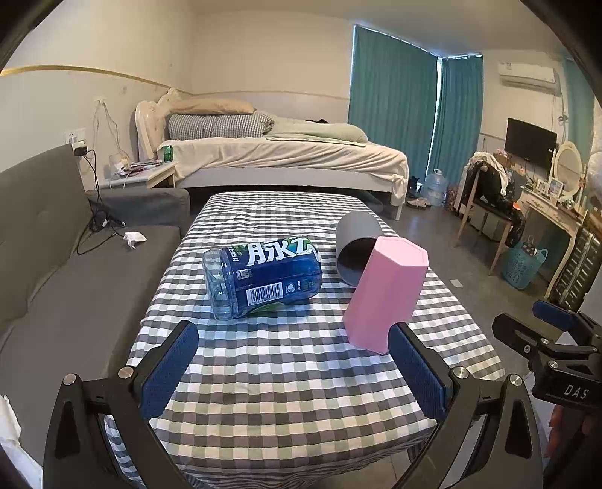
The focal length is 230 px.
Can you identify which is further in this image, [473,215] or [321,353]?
[473,215]

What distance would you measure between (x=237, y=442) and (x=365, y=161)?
5.903 ft

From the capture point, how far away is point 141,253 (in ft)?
2.219

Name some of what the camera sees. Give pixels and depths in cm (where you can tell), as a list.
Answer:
- grey cup (355, 248)
- checked table (286, 380): 17.1 cm
- pink faceted cup (386, 293): 17.1 cm
- blue labelled bottle (263, 276): 20.3 cm
- grey sofa (56, 263)
- bed (286, 158): 154.3 cm

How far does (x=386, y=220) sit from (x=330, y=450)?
1943 mm

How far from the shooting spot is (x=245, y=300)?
0.646 ft

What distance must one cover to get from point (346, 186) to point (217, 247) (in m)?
1.533

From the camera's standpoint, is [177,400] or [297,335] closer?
[177,400]

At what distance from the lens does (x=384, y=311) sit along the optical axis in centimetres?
17.7

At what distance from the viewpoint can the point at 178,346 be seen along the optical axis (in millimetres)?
85

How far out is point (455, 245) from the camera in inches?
61.98

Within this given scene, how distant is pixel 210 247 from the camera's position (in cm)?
33.6

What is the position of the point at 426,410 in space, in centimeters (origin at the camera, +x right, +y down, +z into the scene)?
(4.9, 5.5, 6.0)

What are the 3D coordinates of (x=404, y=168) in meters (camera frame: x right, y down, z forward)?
(0.908, -0.723, 1.623)

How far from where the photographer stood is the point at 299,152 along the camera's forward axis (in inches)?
60.51

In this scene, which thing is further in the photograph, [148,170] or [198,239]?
[148,170]

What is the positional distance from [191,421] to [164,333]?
0.096 metres

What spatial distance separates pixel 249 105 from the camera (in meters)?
1.601
